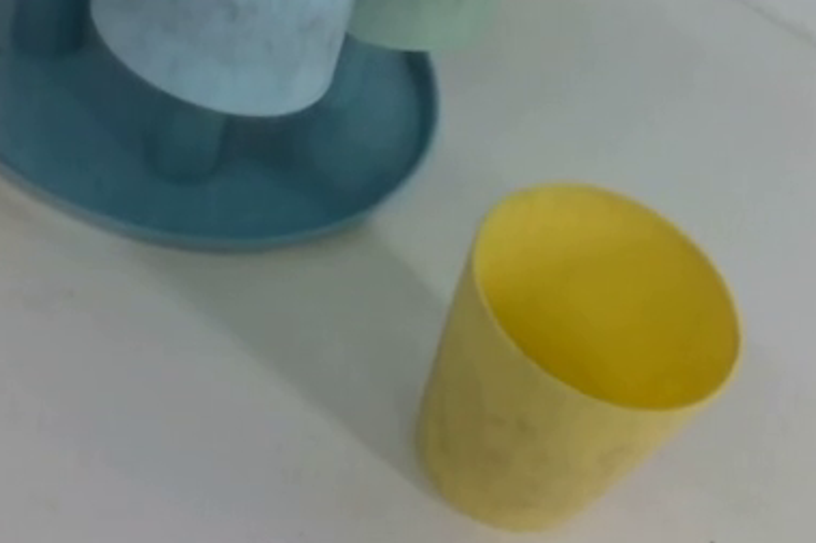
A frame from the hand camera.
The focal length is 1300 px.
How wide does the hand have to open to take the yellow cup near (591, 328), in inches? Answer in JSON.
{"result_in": 2.7}

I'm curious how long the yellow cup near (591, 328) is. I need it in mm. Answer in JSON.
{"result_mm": 101}

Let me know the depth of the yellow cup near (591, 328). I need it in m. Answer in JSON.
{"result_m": 0.399}

